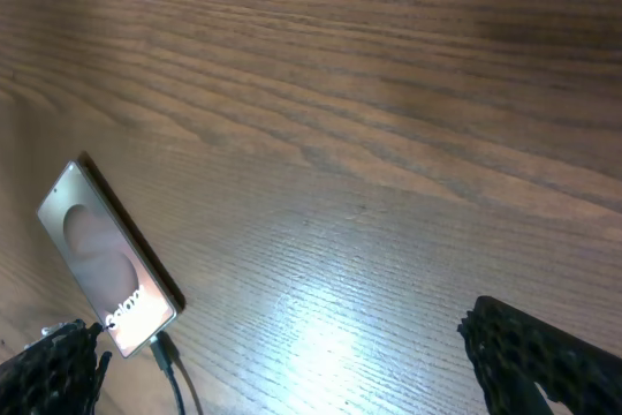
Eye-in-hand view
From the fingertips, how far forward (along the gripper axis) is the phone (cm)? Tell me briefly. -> 18.2 centimetres in the pointing direction.
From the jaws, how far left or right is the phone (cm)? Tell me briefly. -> 12.4 centimetres left.
